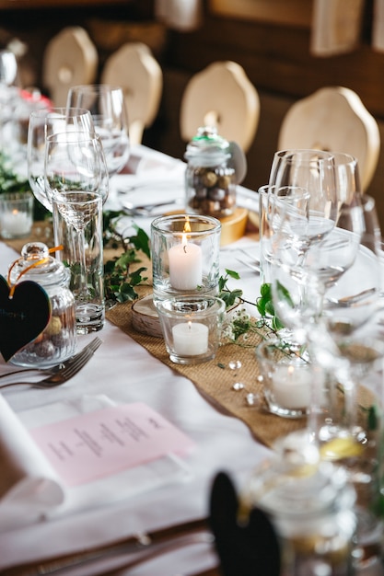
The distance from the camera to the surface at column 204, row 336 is 128.4 cm.
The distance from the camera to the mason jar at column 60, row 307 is 127.8 cm.
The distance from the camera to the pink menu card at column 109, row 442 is 113.9 cm.
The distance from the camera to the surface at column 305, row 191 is 136.7 cm.
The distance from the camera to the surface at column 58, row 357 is 129.2 cm.
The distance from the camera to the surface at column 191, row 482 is 108.5 cm.
